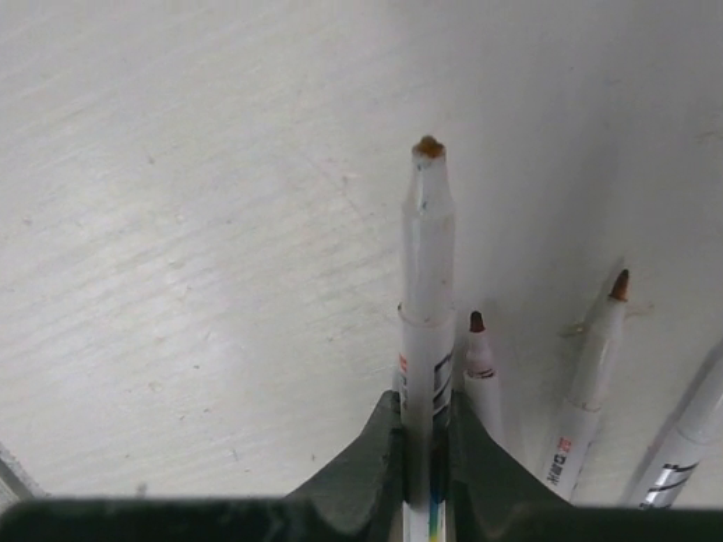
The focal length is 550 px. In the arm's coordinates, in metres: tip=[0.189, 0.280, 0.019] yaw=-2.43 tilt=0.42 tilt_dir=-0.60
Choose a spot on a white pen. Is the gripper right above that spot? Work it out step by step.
White pen: pixel (690, 439)
Spot straight below the gripper: (429, 399)
Gap right in the image ≈ 0.068 m
Gap up in the image ≈ -0.002 m
Image right, in the arm's axes = (cos(yaw), sin(yaw)) = (cos(-2.43), sin(-2.43)) = (-0.757, -0.653)
Image up, in the arm's axes = (-sin(yaw), cos(yaw)) = (0.653, -0.757)
Move = gap right × image right + gap up × image up = 0.068 × (-0.757, -0.653) + (-0.002) × (0.653, -0.757) = (-0.053, -0.043) m
New position = tip + move = (0.189, 0.280) + (-0.053, -0.043) = (0.136, 0.237) m
Distance to move = √((-0.053)² + (-0.043)²) = 0.068 m
Lined up (within 0.02 m)? 0.068 ≥ 0.02, so no
